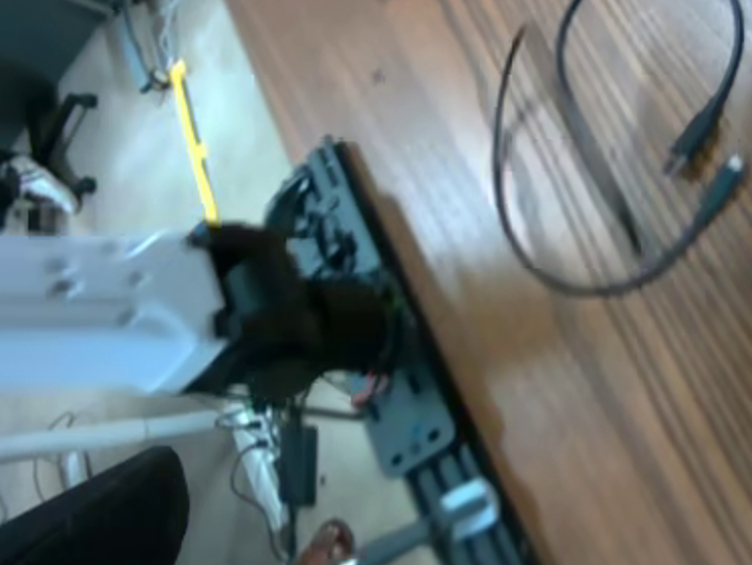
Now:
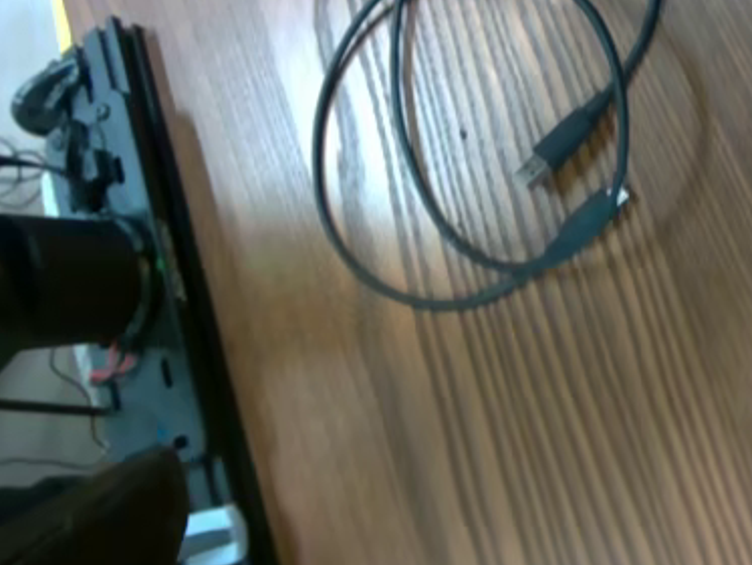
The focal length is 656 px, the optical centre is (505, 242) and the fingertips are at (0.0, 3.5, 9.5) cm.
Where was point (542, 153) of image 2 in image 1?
[679, 150]
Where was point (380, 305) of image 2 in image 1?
[570, 303]
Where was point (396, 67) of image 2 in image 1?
[551, 119]
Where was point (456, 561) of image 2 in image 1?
[671, 479]
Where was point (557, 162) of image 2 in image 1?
[691, 154]
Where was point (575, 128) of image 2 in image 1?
[700, 126]
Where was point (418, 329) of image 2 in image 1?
[607, 312]
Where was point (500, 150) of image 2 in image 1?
[644, 159]
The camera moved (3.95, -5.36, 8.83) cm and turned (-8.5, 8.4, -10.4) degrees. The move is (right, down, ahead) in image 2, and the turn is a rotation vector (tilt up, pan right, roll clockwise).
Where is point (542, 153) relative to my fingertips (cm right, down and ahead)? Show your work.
Same point in image 1: (679, 150)
Lens distortion: small
With the camera's turn undone = (679, 150) rotated by (8.5, -8.4, 10.4) degrees = (605, 77)
Shift in y = 77 - 153 = -76 px
Pixels from centre = 77 - 242 = -165 px
Depth = (focal length * move down - pixels from centre * move ahead) / shift = (656 * (-5.36) - (-165) * 8.83) / (-76) = (-3516.16 - (-1456.95)) / (-76) = -2059.21 / (-76) = 27.1 cm
Right of the camera = (x - centre x) * depth / focal length = (542 - 505) * 27.1 / 656 = 1.5 cm
Down from the camera = (y - centre y) * depth / focal length = (153 - 242) * 27.1 / 656 = -3.7 cm
Offset = (right, down, depth) - fingertips = (1.5, -3.7, 27.1) - (0.0, 3.5, 9.5) = (1.5, -7.2, 17.6) cm
Would closing now pinch that exact spot? no
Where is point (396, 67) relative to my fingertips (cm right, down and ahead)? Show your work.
Same point in image 1: (551, 119)
Lens distortion: small
With the camera's turn undone = (551, 119) rotated by (8.5, -8.4, 10.4) degrees = (486, 17)
Shift in x = 486 - 396 = 90 px
Pixels from centre = 486 - 505 = -19 px
Depth = (focal length * move right - pixels from centre * move ahead) / shift = (656 * 3.95 - (-19) * 8.83) / 90 = (2591.2 - (-167.77)) / 90 = 2758.97 / 90 = 30.7 cm
Right of the camera = (x - centre x) * depth / focal length = (396 - 505) * 30.7 / 656 = -5.1 cm
Down from the camera = (y - centre y) * depth / focal length = (67 - 242) * 30.7 / 656 = -8.2 cm
Offset = (right, down, depth) - fingertips = (-5.1, -8.2, 30.7) - (0.0, 3.5, 9.5) = (-5.1, -11.7, 21.2) cm
Would closing now pinch that exact spot? no
